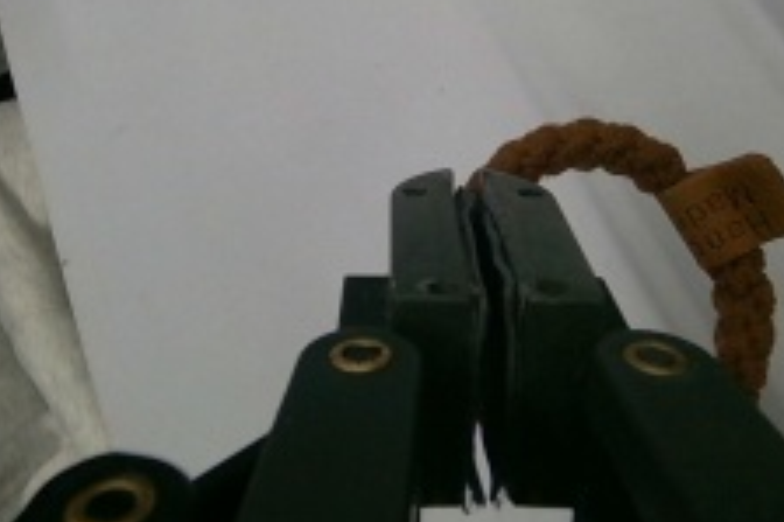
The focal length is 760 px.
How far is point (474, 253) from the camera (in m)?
0.09
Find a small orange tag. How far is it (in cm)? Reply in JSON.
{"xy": [736, 215], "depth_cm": 9.3}
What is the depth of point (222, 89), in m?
0.25
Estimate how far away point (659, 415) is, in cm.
6.1
